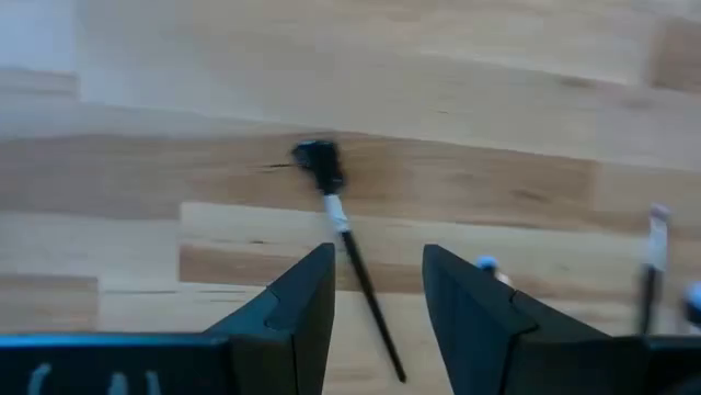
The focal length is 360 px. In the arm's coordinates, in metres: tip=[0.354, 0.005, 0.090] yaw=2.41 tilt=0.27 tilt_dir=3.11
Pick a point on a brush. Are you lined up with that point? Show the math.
Brush: pixel (345, 237)
Going straight down, the gripper lands at: (340, 209)
Offset right in the image: about 0.002 m
Offset up in the image: about -0.016 m
Image right, in the arm's axes = (cos(yaw), sin(yaw)) = (cos(2.41), sin(2.41)) = (-0.744, 0.668)
Image up, in the arm's axes = (-sin(yaw), cos(yaw)) = (-0.668, -0.744)
Move = offset right * image right + offset up * image up = 0.002 * (-0.744, 0.668) + (-0.016) * (-0.668, -0.744) = (0.009, 0.013) m
Goal = tip + move = (0.354, 0.005) + (0.009, 0.013) = (0.363, 0.018) m
Distance to move = sqrt(0.009^2 + 0.013^2) = 0.016 m
Lined up (within 0.02 m)? 0.016 < 0.02, so yes
